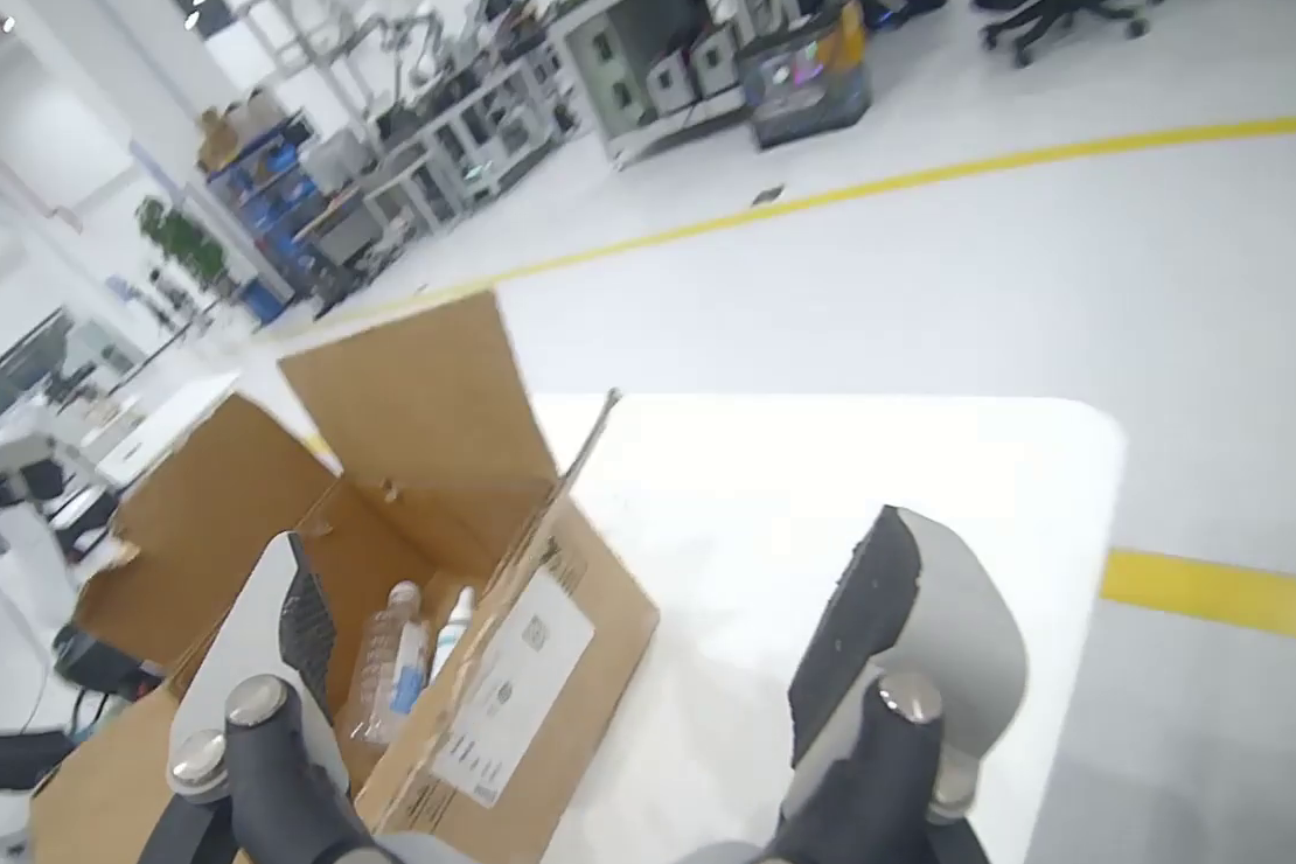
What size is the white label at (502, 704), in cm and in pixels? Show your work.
True size: about 12.8 cm
Edges: (455, 786), (567, 594)
Size in pixels = sqrt((567 - 455)^2 + (786 - 594)^2) = 222 px
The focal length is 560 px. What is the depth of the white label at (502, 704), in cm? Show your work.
Depth = focal length * true size / size in pixels = 560 * 12.8 / 222 = 32.3 cm
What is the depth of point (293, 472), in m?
0.519
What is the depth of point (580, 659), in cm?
37.9
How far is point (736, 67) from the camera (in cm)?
244.9
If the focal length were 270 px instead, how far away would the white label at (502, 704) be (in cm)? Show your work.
Depth = focal length * true size / size in pixels = 270 * 12.8 / 222 = 15.6 cm
